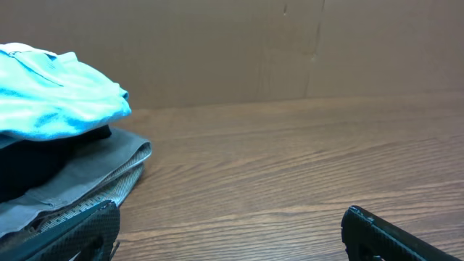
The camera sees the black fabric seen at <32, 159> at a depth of 8.7 in.
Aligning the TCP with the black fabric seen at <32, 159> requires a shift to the left.
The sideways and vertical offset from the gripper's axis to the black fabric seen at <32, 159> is 7.5 in left and 1.9 in down.
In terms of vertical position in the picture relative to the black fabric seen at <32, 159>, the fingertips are further down.
